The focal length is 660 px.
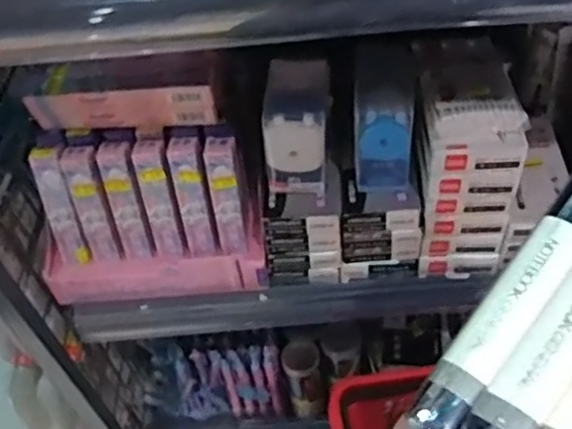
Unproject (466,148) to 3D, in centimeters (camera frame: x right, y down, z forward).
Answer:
(14.8, -5.4, 53.7)

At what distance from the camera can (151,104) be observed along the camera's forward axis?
57.1cm

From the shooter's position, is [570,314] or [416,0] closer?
[570,314]

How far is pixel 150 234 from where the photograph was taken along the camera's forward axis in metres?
0.631

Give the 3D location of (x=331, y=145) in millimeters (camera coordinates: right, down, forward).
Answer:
(44, -68, 645)

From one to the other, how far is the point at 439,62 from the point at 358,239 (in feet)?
0.613

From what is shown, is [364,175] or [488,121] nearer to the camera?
[488,121]

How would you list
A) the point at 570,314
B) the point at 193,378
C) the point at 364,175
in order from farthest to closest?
the point at 193,378
the point at 364,175
the point at 570,314

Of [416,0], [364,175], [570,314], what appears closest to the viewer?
[570,314]

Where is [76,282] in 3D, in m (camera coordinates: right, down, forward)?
(-0.203, 0.066, 0.650)

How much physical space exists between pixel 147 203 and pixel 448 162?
0.885ft

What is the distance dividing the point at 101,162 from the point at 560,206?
1.433 feet

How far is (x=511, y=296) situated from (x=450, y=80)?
0.383 m

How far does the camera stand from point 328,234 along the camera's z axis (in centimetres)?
60.9

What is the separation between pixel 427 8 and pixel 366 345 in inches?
21.91

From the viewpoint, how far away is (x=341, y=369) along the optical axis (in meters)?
0.882

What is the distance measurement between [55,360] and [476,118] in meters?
0.463

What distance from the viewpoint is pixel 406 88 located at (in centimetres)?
57.2

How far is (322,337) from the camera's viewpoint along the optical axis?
0.851 metres

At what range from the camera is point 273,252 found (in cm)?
63.2

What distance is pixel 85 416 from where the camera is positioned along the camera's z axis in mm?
773

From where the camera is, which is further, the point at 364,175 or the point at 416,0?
the point at 364,175

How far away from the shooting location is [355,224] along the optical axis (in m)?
0.605
